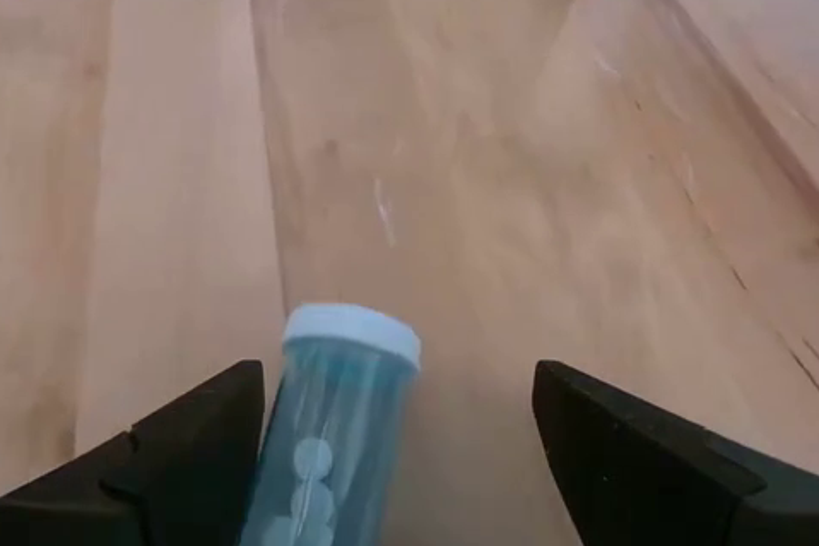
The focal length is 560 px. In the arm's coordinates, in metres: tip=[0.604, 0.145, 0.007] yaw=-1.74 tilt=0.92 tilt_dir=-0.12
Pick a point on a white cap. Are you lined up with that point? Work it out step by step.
White cap: pixel (344, 322)
Spot straight below the gripper: (405, 392)
Gap right in the image ≈ -0.012 m
Gap up in the image ≈ 0.003 m
Image right, in the arm's axes = (cos(yaw), sin(yaw)) = (cos(-1.74), sin(-1.74)) = (-0.168, -0.986)
Image up, in the arm's axes = (-sin(yaw), cos(yaw)) = (0.986, -0.168)
Move = gap right · image right + gap up · image up = -0.012 · (-0.168, -0.986) + 0.003 · (0.986, -0.168) = (0.005, 0.011) m
Goal = tip + move = (0.604, 0.145) + (0.005, 0.011) = (0.609, 0.156) m
Distance to move = √(0.005² + 0.011²) = 0.012 m
Lined up (within 0.02 m)? 0.012 < 0.02, so yes
